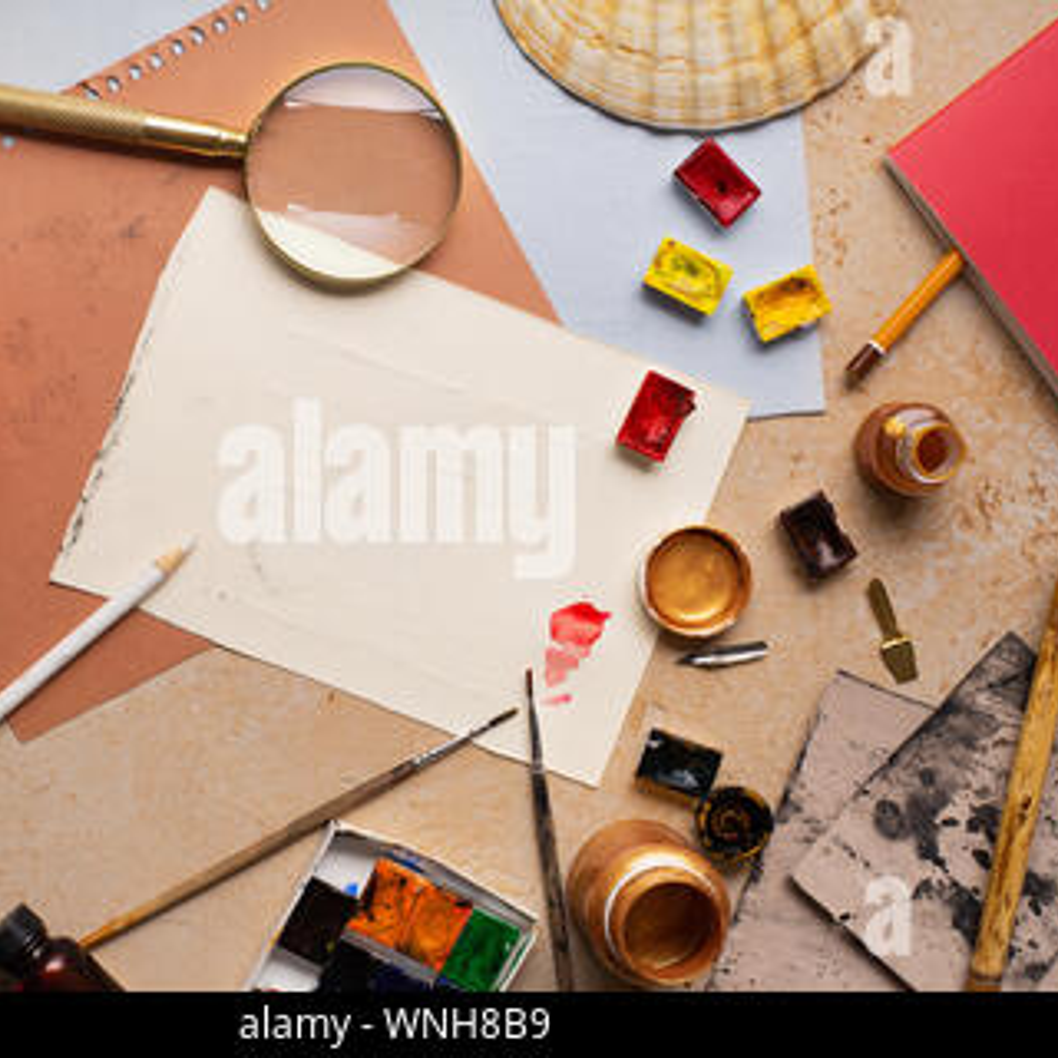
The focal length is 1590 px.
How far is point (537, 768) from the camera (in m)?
0.557
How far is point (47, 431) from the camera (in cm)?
55.2
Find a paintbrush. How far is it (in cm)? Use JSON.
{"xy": [1026, 781], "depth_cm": 55.7}
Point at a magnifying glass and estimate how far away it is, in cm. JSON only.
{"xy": [299, 157], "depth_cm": 54.7}
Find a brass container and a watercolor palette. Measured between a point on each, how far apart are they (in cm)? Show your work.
Brass container: at (649, 904), depth ≈ 53.6 cm
Watercolor palette: at (391, 927), depth ≈ 54.1 cm
Offset in the image plane ≈ 8.7 cm
Depth offset = 54.1 - 53.6 = 0.5 cm
Total distance = √(offset in the image plane² + depth offset²) = √(8.7² + 0.5²) = 8.7 cm
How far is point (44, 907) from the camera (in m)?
0.552
